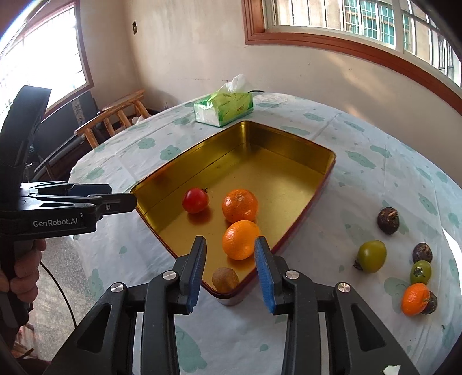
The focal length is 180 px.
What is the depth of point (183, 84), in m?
1.35
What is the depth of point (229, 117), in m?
0.40
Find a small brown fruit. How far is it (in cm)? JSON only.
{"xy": [225, 279], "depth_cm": 13.1}
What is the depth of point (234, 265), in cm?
17.6
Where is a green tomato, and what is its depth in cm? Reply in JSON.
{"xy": [371, 255], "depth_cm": 13.3}
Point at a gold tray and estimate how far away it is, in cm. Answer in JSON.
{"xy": [288, 155], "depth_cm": 28.4}
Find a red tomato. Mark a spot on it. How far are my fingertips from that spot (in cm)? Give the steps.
Where the fingertips would meet: at (230, 245), depth ≈ 12.9 cm
Red tomato: at (195, 200), depth ≈ 21.2 cm
Ahead = object depth - fingertip depth = 21.2 - 12.9 = 8.3 cm
Right of the fingertips ≈ -4.2 cm
Down from the fingertips ≈ -3.1 cm
Straight-line distance = sqrt(ahead^2 + right^2 + down^2) = sqrt(8.3^2 + (-4.2)^2 + (-3.1)^2) = 9.8 cm
